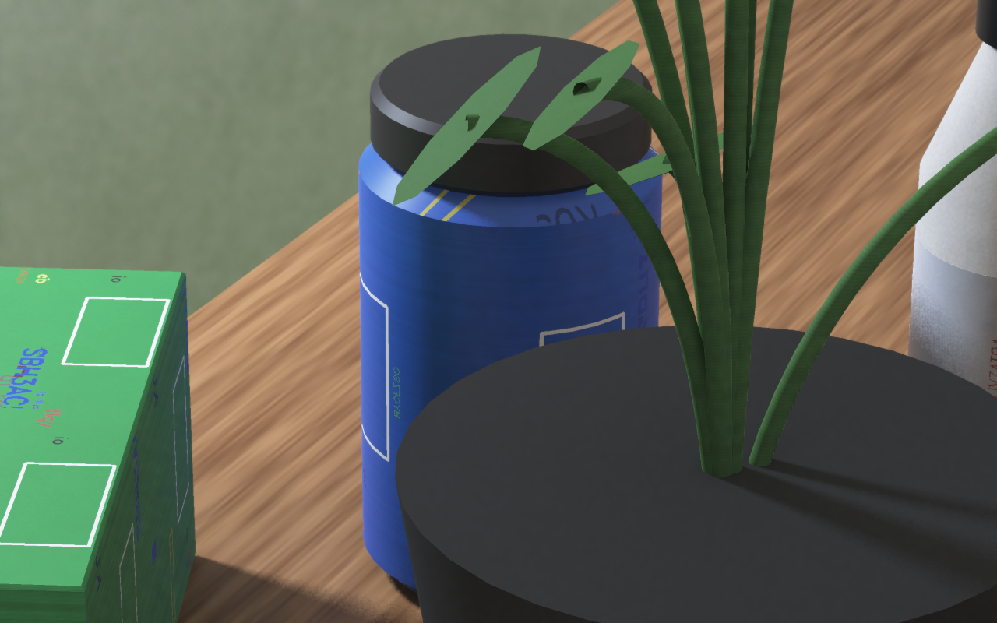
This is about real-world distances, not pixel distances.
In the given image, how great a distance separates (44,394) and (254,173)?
698 mm

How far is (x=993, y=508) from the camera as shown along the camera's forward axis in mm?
622

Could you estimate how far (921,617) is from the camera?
0.588 metres

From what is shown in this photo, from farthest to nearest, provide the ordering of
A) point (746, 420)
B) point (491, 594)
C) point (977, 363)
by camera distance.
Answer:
point (977, 363), point (746, 420), point (491, 594)

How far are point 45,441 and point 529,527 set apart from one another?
0.142 meters

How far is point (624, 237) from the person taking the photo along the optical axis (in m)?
0.765

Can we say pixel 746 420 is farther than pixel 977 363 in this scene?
No

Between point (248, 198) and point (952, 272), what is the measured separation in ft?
2.294

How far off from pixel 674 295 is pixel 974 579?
0.072 meters

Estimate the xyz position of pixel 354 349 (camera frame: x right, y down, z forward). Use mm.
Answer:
(-38, 10, 923)

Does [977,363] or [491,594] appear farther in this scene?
[977,363]

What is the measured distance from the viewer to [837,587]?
59.7 cm

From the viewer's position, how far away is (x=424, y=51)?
0.790 meters

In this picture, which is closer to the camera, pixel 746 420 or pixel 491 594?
pixel 491 594

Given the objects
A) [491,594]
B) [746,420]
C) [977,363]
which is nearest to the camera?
[491,594]

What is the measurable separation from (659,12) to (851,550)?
0.099 metres

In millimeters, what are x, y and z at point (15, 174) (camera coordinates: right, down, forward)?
(-174, -49, 1269)

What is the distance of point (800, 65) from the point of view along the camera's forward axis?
110.8 cm

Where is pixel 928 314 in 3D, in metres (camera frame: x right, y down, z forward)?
(0.094, 0.001, 0.772)

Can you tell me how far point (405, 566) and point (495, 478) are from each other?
17.1 cm

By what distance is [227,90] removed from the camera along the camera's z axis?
1397mm

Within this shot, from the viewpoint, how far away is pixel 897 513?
62.0cm

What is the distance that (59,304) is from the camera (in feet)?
2.546
